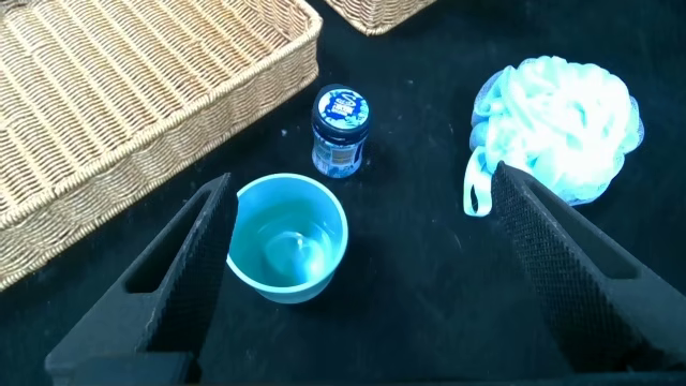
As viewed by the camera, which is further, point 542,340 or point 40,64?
point 40,64

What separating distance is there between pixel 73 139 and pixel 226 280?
0.206 m

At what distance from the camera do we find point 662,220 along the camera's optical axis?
342 mm

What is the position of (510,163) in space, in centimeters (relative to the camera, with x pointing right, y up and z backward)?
(14.7, 2.4, -29.1)

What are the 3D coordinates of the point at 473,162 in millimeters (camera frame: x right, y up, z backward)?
(127, 27, -320)

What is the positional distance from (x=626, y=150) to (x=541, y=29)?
0.246 m

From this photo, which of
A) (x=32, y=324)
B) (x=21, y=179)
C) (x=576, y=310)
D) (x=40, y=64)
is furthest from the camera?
(x=40, y=64)

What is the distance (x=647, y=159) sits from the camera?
0.372 metres

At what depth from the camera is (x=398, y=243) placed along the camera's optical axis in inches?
12.37

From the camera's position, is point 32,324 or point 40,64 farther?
point 40,64

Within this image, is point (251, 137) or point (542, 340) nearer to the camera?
point (542, 340)

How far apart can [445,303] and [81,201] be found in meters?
0.308

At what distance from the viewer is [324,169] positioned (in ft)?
1.093

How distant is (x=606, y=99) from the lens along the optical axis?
0.915 ft

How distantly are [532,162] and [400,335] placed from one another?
181 mm

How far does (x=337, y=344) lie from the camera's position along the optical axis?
275 mm

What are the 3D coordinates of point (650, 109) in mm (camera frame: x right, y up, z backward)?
(367, 96, -401)

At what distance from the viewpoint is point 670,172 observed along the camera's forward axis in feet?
1.202

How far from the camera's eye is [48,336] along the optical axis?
0.266 m

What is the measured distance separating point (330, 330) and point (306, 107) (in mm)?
224

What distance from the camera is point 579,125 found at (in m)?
0.276

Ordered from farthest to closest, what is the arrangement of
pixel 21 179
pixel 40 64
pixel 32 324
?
pixel 40 64, pixel 21 179, pixel 32 324
